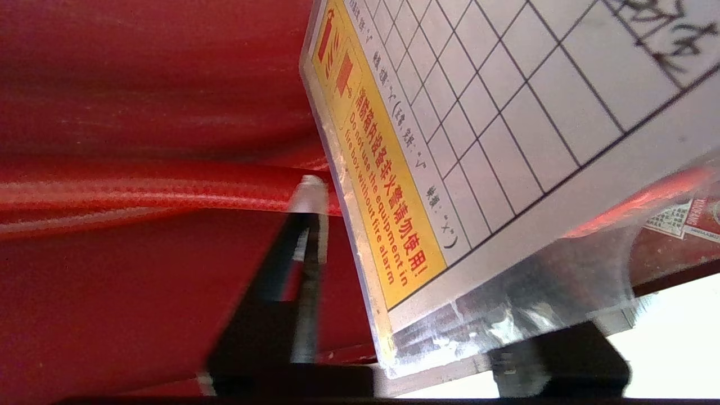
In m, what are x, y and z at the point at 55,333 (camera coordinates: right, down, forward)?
(-0.156, 0.066, 0.182)

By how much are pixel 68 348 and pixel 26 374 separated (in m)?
0.018

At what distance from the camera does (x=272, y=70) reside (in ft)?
0.586

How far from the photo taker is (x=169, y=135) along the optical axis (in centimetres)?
18.1

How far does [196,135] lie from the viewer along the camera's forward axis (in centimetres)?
18.6

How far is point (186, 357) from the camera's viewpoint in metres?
0.199

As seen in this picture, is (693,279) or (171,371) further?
(693,279)

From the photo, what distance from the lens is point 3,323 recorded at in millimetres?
176

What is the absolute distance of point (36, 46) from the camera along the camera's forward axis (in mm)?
141

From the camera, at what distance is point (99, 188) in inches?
5.88

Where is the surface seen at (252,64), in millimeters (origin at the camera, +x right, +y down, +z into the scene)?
(-53, -67, 174)

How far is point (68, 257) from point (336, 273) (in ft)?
0.529

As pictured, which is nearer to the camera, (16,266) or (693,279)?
(16,266)

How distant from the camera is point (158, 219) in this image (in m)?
0.221

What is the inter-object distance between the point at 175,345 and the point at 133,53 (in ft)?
0.490

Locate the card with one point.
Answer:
(478, 140)

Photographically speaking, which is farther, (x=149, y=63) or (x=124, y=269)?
(x=124, y=269)

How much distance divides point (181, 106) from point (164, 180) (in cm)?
4.0
